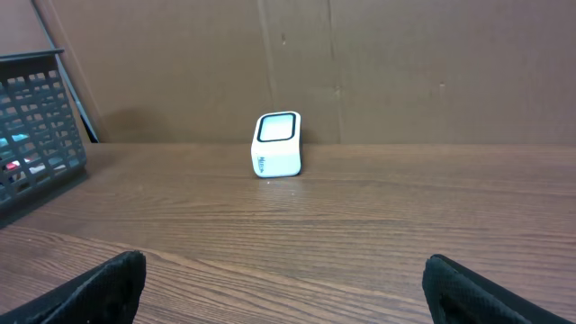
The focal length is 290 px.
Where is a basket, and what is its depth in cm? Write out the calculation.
Pixel: (42, 153)
Edge pixels: (43, 51), (43, 187)
Apparent size = 187 - 51 = 136 px
Real size: about 26.5 cm
Depth = focal length * real size / apparent size = 290 * 26.5 / 136 = 56.5 cm
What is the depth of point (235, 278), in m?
0.338
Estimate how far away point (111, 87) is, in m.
0.845
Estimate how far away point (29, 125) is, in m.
0.546
